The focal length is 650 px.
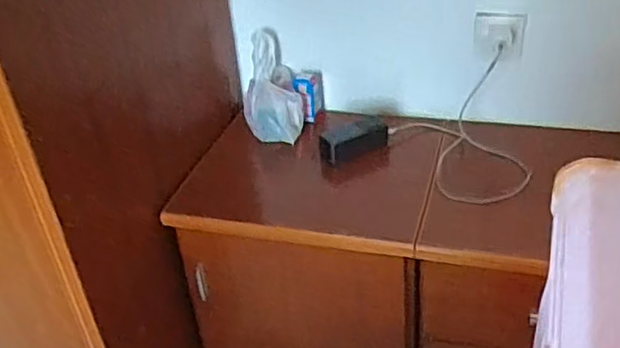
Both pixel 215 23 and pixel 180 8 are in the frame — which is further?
pixel 215 23

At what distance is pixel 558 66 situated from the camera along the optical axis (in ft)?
3.872

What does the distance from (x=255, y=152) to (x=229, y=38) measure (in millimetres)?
253

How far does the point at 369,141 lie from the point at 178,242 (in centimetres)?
40.2

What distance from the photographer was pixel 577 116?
1206 mm

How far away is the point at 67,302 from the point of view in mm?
957

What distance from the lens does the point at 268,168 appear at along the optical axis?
1408 millimetres

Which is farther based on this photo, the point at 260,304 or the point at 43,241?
the point at 260,304

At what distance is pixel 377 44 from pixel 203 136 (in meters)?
0.415

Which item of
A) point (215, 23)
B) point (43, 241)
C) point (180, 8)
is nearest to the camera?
point (43, 241)

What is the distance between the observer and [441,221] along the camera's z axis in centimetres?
114.5

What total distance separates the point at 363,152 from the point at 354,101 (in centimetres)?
18.6

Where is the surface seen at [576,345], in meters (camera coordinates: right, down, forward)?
(0.190, 0.123, 0.465)

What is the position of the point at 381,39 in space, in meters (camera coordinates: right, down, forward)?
(0.149, -0.281, 1.359)

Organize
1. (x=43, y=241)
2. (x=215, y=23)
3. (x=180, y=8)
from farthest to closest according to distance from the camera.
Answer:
(x=215, y=23)
(x=180, y=8)
(x=43, y=241)

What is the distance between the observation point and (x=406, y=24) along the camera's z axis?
1.347 metres

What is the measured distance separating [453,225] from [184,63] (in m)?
0.553

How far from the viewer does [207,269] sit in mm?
1170

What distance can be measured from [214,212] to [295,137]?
0.735ft

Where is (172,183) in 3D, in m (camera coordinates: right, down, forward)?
(-0.243, 0.017, 1.153)

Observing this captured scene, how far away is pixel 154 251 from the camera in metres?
1.146

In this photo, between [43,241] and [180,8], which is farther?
[180,8]

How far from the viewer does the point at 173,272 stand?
1207 millimetres
